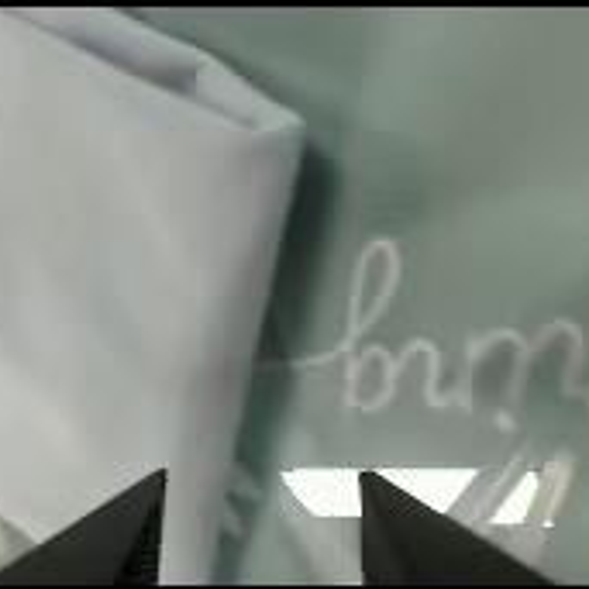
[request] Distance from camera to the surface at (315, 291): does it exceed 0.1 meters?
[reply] yep
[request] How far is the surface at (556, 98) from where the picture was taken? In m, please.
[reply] I'd estimate 0.128 meters.
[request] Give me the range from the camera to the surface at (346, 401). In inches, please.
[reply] About 7.3 inches.
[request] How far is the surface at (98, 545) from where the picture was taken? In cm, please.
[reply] Close to 14.1 centimeters.
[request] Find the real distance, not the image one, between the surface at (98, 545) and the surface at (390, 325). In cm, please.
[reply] I'd say 7.4 centimeters.
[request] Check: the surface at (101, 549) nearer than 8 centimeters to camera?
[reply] nope
